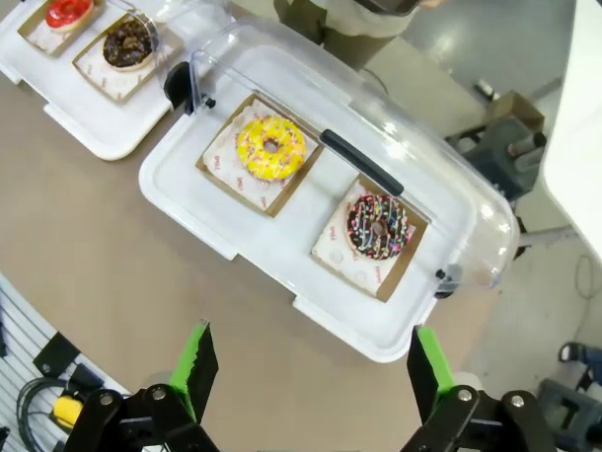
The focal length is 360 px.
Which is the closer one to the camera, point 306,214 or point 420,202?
point 420,202

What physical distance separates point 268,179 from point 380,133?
7.22 inches

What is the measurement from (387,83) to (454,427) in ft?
5.520

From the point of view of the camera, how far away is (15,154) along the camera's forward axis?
43.9cm

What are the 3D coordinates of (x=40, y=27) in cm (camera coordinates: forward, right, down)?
(46.1, -47.8, -37.3)

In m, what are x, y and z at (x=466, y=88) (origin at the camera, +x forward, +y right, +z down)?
(1.671, 0.877, -0.734)

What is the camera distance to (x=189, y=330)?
46.5 cm

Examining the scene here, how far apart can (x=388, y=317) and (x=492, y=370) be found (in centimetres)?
142.6

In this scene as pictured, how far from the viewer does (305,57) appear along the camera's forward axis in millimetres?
360

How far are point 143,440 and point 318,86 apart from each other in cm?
34.3

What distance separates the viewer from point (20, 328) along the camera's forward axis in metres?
0.531

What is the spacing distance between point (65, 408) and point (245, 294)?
426 millimetres

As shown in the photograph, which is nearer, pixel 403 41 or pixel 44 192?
pixel 44 192

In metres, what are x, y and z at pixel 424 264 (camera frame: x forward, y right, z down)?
(0.532, 0.192, 0.060)

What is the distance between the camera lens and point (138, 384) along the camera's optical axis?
436mm

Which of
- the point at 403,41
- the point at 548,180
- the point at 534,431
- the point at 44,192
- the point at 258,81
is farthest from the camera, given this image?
the point at 403,41

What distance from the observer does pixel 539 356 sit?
1586 millimetres

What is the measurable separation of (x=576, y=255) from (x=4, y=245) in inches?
98.86

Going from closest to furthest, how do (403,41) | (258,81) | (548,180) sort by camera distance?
(258,81) → (548,180) → (403,41)

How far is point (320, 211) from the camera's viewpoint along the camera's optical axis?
516mm

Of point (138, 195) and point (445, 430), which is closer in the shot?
point (445, 430)

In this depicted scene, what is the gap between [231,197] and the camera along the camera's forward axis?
49.4 centimetres

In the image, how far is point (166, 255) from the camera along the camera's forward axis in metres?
0.473
